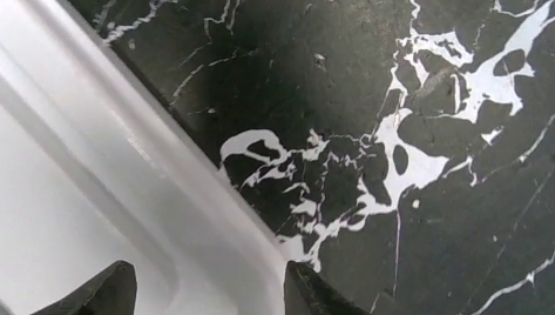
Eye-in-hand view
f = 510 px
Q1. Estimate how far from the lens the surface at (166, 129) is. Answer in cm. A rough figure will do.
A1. 17 centimeters

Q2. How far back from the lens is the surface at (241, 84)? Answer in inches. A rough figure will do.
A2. 7 inches

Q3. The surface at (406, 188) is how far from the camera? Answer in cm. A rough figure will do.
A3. 18 centimeters

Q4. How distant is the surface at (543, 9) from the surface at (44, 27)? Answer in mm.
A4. 150 millimeters

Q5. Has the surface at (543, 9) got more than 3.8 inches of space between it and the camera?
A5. Yes

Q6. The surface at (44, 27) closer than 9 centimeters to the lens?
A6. No

